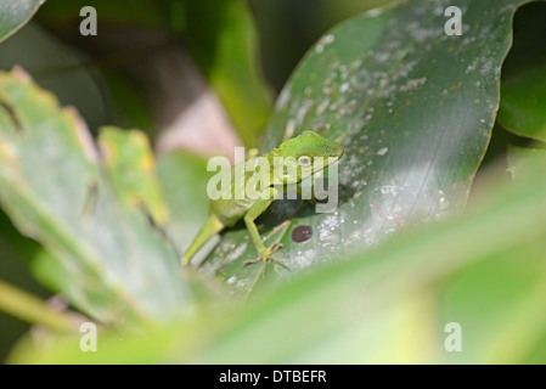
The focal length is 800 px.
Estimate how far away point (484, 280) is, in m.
0.132
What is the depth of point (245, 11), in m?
0.284
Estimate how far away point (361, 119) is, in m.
0.241
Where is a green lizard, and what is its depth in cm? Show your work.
Position in the image: (274, 186)
Edge pixels: (184, 264), (325, 137)
Size in the image = √((325 − 184)² + (264 − 137)²) = 190 px
Real size ≈ 5.8 cm
Depth = focal length × real size / size in the image = 800 × 5.8 / 190 = 24.4 cm
